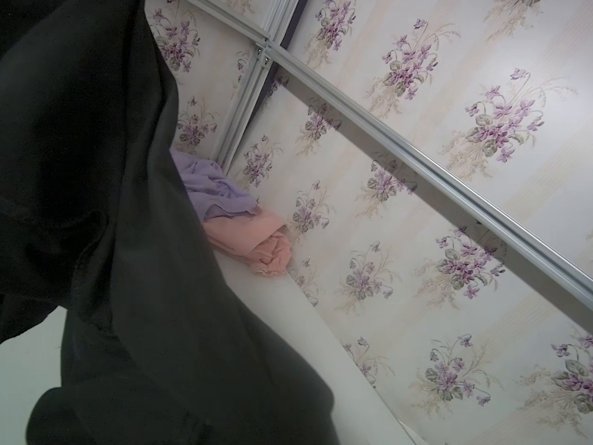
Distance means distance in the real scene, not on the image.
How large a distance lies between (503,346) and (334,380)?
11.91 inches

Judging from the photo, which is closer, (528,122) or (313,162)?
(528,122)

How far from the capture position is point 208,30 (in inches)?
25.43

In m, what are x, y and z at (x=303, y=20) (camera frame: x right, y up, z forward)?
(0.019, 0.489, 0.751)

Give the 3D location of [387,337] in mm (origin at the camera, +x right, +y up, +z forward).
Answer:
(195, -231, 604)

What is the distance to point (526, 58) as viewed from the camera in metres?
0.47

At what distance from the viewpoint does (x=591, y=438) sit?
41.6 centimetres

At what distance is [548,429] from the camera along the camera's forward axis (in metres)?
0.45

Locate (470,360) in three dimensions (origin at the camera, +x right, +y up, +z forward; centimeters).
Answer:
(31.9, -23.9, 51.7)

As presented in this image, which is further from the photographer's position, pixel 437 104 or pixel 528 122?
pixel 437 104

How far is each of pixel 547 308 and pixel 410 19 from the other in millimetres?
560

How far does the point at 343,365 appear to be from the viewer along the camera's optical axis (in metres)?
0.58

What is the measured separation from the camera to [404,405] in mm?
576

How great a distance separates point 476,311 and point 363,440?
553 millimetres

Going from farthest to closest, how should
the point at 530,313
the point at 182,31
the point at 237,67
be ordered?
the point at 237,67, the point at 182,31, the point at 530,313

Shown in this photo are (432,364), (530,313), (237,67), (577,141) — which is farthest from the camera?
(237,67)

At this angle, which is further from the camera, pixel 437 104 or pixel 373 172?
pixel 373 172

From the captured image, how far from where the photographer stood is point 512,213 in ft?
1.59

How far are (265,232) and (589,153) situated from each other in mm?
565

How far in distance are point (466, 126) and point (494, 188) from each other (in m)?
0.12

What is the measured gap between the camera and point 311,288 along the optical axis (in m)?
0.71

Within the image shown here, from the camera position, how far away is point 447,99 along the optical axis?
0.55 m

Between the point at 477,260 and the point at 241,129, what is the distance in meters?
0.67
